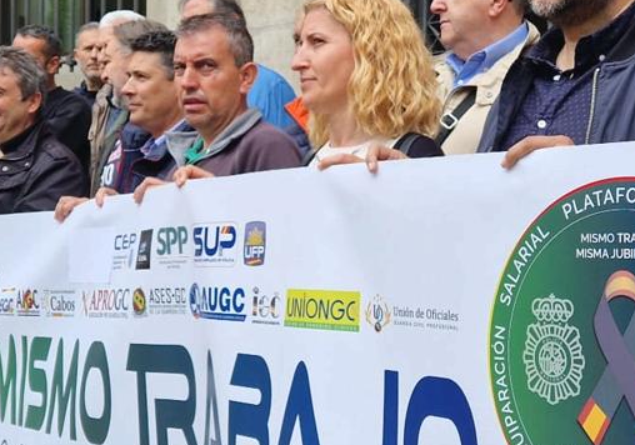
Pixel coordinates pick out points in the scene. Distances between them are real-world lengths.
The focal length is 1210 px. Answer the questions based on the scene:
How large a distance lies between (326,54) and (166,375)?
922mm

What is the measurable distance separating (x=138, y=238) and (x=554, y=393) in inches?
67.2

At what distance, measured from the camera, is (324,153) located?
3009mm

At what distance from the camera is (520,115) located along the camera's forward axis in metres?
2.56

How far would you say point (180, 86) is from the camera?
3.82 m

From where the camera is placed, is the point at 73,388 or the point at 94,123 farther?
the point at 94,123

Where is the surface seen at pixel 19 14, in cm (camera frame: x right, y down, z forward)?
(-211, -149, 905)

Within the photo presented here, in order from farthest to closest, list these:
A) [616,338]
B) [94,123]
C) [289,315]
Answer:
1. [94,123]
2. [289,315]
3. [616,338]

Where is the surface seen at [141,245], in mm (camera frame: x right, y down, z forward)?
(-466, 62, 3359)

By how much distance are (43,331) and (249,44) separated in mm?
1085

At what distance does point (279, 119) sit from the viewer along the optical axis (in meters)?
5.02

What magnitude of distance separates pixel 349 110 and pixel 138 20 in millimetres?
2305

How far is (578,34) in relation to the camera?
8.23ft

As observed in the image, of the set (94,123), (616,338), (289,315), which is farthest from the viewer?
(94,123)

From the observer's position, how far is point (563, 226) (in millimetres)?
1946

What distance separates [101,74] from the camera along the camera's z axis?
6.07m

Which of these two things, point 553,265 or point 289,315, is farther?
point 289,315

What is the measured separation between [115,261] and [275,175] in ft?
2.81

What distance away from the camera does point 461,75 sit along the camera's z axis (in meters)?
3.89

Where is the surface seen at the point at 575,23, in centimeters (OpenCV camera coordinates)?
(54, -42, 249)

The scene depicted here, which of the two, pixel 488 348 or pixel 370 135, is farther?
pixel 370 135

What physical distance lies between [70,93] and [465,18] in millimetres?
2577

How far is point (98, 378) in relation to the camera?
3477mm
